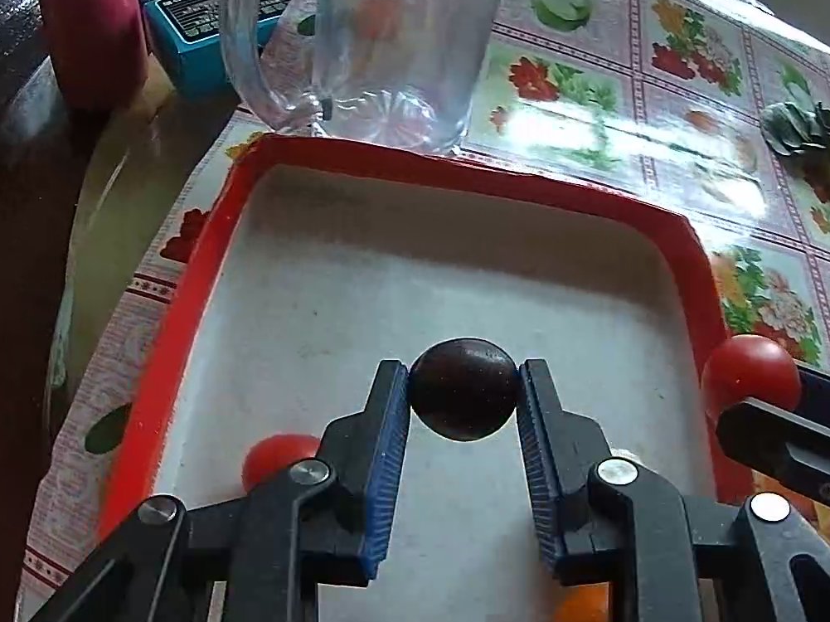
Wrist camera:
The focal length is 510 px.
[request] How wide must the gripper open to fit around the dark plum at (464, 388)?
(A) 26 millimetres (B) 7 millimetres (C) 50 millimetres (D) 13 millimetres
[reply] A
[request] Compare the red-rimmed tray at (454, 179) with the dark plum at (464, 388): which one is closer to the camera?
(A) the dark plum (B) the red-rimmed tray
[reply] A
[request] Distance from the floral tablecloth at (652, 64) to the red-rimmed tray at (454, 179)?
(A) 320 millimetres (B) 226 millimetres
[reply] B
